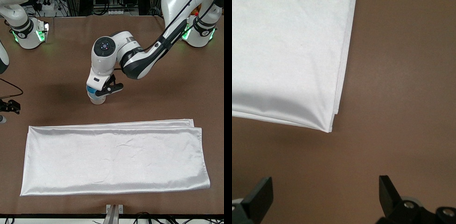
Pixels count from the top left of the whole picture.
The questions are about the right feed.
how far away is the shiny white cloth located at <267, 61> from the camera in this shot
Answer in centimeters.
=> 34.1 cm
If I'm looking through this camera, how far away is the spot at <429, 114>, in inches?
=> 14.7 in
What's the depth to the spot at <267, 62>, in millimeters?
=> 341 mm
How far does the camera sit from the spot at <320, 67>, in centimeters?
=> 34.6 cm
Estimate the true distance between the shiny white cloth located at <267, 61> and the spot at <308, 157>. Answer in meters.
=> 0.209 m
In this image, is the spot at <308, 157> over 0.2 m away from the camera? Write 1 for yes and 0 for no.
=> 1
